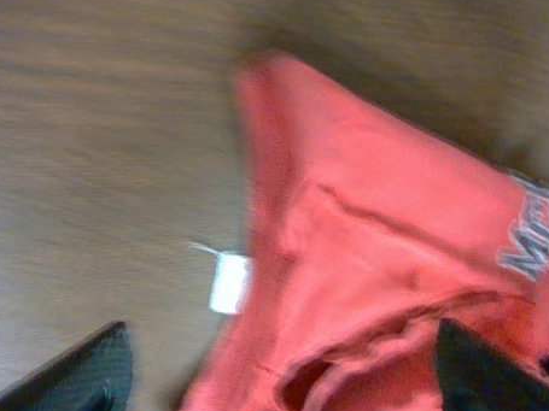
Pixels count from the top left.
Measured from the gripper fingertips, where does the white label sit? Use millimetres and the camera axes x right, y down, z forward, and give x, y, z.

(-25, -2, 92)

